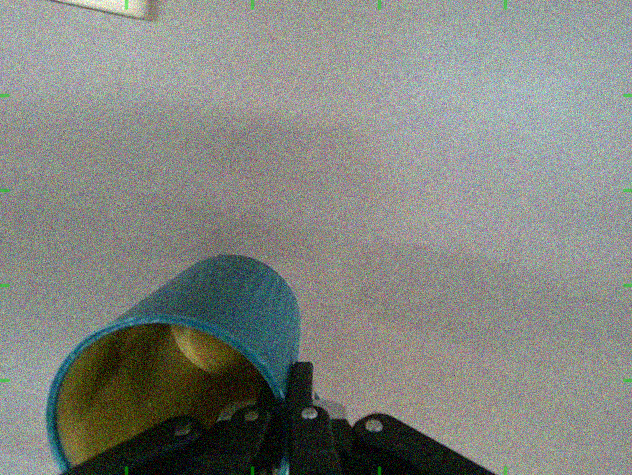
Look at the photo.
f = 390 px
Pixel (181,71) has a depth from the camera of three hundred twenty-eight millimetres.
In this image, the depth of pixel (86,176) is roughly three hundred sixty-eight millimetres.
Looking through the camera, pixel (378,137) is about three hundred twenty-five millimetres away.
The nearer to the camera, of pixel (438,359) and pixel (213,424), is pixel (213,424).
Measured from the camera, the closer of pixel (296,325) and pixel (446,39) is pixel (296,325).
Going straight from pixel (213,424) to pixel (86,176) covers two hundred eighty-six millimetres.
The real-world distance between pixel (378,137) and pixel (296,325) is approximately one hundred ninety-eight millimetres.
